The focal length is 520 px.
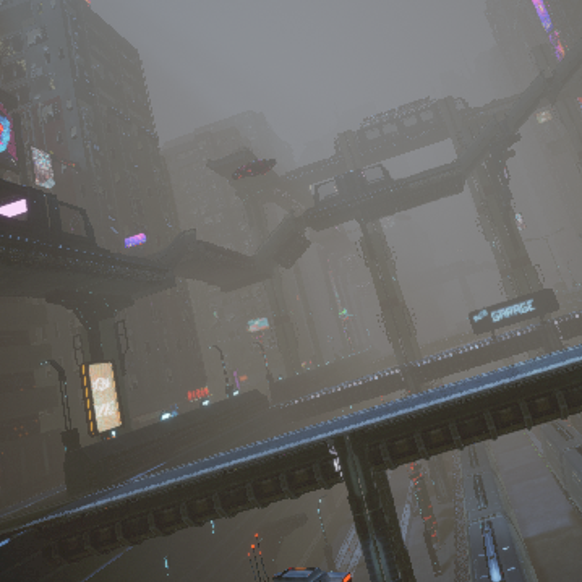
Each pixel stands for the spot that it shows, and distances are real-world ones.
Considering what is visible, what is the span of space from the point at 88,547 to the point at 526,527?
102 ft

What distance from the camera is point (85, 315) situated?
118ft

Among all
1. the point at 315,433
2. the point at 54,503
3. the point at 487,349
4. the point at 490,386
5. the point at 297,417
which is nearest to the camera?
the point at 490,386

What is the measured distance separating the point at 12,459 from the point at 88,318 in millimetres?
9797

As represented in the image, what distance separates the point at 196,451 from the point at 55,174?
1215 inches

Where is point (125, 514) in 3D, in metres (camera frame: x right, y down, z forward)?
(-5.97, 8.18, 22.82)

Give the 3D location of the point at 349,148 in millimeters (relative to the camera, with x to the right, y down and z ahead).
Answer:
(8710, -21012, 72861)

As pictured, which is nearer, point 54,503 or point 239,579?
point 54,503

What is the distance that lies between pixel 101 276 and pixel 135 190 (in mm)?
27184

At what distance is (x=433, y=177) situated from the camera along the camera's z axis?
5319 cm

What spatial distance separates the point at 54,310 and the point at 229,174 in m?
28.3

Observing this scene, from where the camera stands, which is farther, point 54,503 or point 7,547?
point 54,503

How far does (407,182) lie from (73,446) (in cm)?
3846

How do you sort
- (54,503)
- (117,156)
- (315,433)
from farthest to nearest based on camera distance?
(117,156) > (54,503) > (315,433)

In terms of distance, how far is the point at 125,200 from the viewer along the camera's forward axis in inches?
2230

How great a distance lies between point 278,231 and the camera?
58507mm

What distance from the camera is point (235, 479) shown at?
70.5 ft

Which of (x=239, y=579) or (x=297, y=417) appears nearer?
(x=239, y=579)

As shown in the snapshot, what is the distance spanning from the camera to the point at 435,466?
48.4 meters

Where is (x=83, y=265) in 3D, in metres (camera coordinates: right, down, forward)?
(-11.37, -1.83, 31.71)

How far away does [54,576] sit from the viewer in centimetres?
2420

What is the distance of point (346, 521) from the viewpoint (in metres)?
53.6

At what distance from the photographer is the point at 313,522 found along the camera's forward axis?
53.7m
